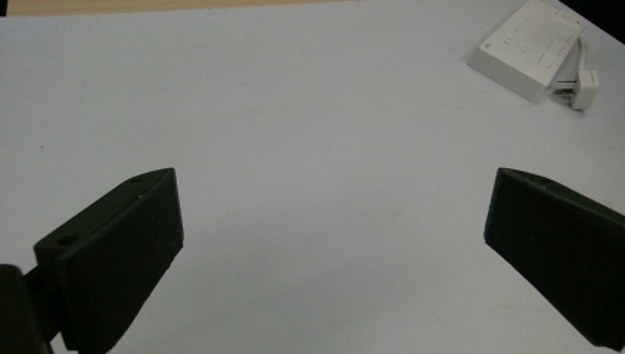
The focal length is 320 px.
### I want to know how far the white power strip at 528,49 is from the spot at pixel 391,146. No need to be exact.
The straight-line distance between the white power strip at 528,49 and the spot at pixel 391,146 is 25 centimeters.

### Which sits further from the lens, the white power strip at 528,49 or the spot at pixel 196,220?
Of the two, the spot at pixel 196,220 and the white power strip at 528,49, the farther is the white power strip at 528,49.

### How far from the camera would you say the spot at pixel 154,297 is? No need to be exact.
The camera's distance to the spot at pixel 154,297 comes out to 19 centimeters.

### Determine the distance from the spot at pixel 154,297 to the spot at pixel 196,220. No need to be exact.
The spot at pixel 154,297 and the spot at pixel 196,220 sit about 5 centimeters from each other.

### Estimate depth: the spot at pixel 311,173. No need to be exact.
In this image, the depth of the spot at pixel 311,173 is roughly 25 centimeters.

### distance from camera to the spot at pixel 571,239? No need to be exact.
Along the camera's viewing axis, the spot at pixel 571,239 is 7 centimeters out.

